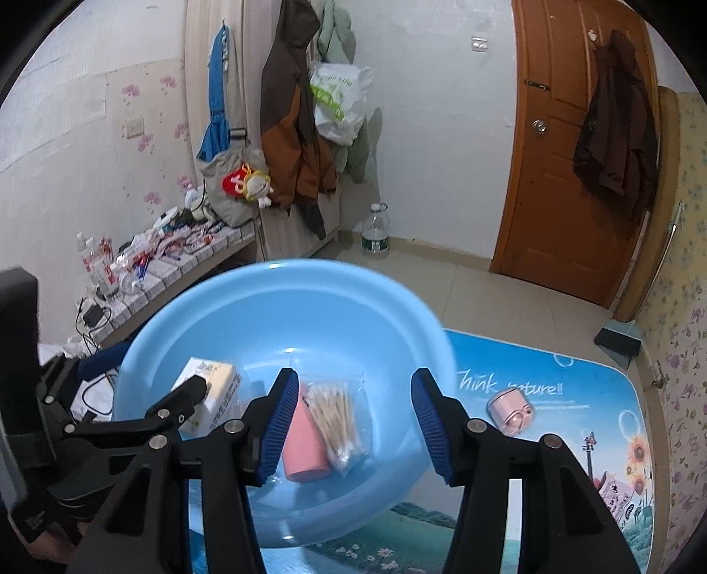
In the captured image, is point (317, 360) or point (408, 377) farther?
point (317, 360)

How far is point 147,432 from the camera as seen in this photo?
0.085 meters

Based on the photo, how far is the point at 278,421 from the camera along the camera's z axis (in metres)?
0.080

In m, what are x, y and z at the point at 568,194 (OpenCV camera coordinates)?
(1.054, -0.531, 0.936)

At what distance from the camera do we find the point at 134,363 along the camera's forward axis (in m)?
0.150

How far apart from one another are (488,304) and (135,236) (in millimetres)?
1526

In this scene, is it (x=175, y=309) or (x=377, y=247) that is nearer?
(x=175, y=309)

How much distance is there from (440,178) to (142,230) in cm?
140.5

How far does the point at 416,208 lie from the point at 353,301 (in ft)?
4.252

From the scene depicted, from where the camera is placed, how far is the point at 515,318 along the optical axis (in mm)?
1091

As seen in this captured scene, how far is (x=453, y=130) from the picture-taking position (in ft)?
3.422

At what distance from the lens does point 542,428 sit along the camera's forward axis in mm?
188

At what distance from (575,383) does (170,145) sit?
1.390 m

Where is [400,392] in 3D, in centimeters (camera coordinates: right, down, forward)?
(3.4, 6.6, 19.0)

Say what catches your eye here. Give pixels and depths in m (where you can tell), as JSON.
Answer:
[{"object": "light blue basin", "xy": [283, 305], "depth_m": 0.259}, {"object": "tissue pack", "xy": [217, 380], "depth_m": 0.157}, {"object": "water bottle", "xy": [376, 234]}, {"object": "brown door", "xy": [570, 155]}, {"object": "table", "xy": [575, 398], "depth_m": 0.207}, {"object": "pink case", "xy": [305, 451], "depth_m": 0.164}]

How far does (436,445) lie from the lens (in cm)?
7.4

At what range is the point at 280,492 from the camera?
0.514 feet

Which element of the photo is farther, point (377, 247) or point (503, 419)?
point (377, 247)
